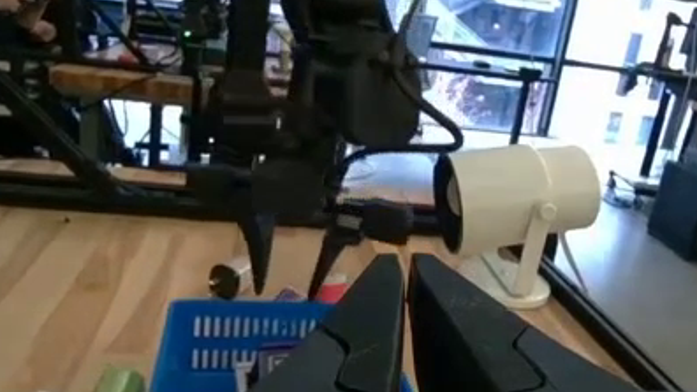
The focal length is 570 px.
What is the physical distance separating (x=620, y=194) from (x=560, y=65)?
3.846 ft

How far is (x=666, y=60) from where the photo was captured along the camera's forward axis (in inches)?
139.04

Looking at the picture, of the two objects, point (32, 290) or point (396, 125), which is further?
point (32, 290)

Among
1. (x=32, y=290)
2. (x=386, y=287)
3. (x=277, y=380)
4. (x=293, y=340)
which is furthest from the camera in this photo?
(x=32, y=290)

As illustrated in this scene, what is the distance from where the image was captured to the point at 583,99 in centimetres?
443.1

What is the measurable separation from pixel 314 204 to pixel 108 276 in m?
0.251

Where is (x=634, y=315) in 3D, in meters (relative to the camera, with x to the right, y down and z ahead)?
(1.216, 0.508, 2.413)

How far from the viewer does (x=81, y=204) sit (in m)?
0.685

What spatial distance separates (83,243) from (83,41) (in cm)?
142.2

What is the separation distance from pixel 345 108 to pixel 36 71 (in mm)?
1580

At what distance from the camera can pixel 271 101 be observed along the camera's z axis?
2.017 ft

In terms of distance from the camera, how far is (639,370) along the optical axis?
1.623 feet

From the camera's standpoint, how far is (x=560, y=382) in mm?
61

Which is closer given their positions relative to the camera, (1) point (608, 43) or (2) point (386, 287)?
(2) point (386, 287)

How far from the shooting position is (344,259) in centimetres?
65.5

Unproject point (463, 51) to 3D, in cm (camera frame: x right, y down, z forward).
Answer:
(87.2, -109.2, 430.8)

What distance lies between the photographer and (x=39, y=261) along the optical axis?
561mm

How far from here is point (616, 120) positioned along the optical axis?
4365 millimetres

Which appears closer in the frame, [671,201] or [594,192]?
[594,192]

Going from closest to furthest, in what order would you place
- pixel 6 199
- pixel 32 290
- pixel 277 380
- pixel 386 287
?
pixel 277 380 → pixel 386 287 → pixel 32 290 → pixel 6 199

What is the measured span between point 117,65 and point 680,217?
2952mm

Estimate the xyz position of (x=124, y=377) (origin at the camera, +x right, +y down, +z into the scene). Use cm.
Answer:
(-14.4, 11.7, 37.3)

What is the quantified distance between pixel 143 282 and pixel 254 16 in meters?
0.294
